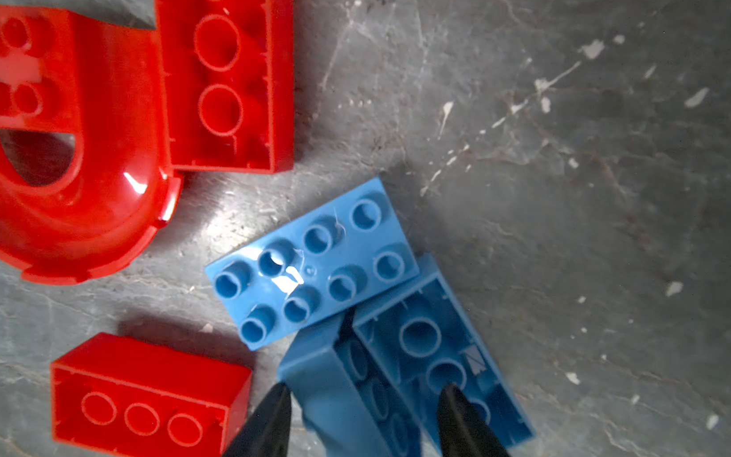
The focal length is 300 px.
How far from the camera would you say pixel 656,413 is in metres? It's 0.120 metres away.
Along the viewing direction, how far away is the red arch at 52,144 in metres? Somewhere near 0.112 metres.
need distance the red arch at 52,144 to the studs-up blue brick at 315,259
[metres] I get 0.109 metres.
What's the camera depth reading for pixel 144,418 in metres? Roughly 0.112 metres from the viewpoint.
How far back from the lens is the studs-up blue brick at 315,259 in metres? I'd estimate 0.093 metres.
How far from the camera would you say pixel 515,154 is in metres? Roughly 0.102 metres.
I need to know if pixel 58,429 is closer than 0.2 metres to the camera. Return a boolean. true
Distance of pixel 517,68 from camera < 0.2 metres? Return a boolean. true
